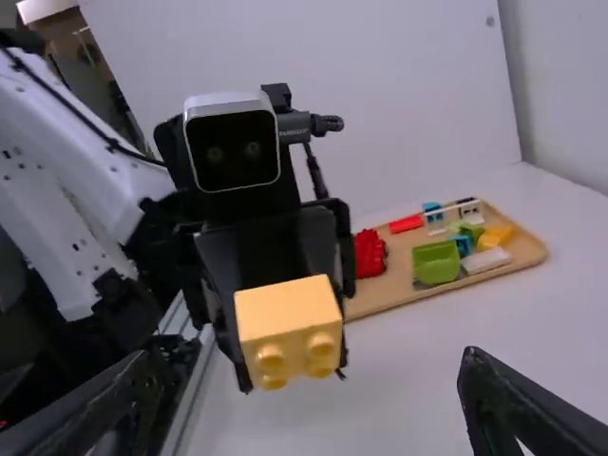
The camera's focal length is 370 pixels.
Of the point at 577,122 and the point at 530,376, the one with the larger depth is the point at 577,122.
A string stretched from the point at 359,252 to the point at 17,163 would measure 495 mm.
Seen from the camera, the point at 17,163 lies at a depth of 349 mm.
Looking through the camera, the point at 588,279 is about 452 mm away.
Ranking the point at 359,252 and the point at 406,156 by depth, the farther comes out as the point at 406,156.
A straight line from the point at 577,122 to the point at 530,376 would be 503 mm long.
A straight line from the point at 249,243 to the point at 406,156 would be 715 mm long.
